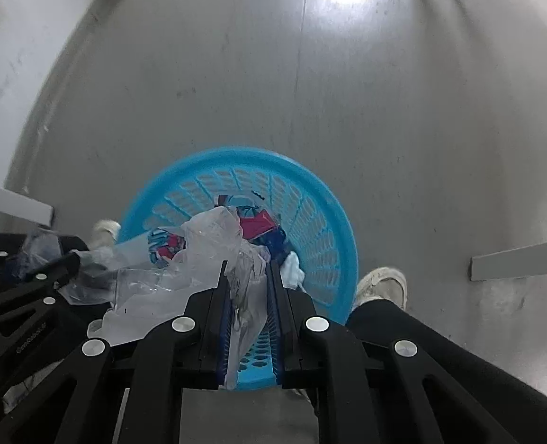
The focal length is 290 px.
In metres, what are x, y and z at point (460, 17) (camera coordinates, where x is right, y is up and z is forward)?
(0.654, 0.660, 0.642)

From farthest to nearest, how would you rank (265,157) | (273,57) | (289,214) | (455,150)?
(273,57) → (455,150) → (289,214) → (265,157)

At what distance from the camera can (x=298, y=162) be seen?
0.574 meters

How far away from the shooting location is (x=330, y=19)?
64.8 cm

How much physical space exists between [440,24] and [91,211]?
3.642 feet

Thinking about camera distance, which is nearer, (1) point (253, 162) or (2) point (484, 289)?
(1) point (253, 162)

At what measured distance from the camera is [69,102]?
638mm

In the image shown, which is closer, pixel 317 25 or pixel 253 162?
pixel 253 162

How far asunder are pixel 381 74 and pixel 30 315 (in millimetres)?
753

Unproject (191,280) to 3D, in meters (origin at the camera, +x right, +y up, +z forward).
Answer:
(-0.039, -0.029, 0.135)

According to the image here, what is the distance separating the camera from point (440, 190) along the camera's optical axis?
54.8 cm

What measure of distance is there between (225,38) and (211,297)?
29.74 inches

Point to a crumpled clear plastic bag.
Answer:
(202, 259)

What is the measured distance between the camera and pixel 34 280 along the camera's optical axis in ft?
0.443

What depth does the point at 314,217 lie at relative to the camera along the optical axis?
35.1cm

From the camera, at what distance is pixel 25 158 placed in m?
0.577

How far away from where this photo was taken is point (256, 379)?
0.269 metres
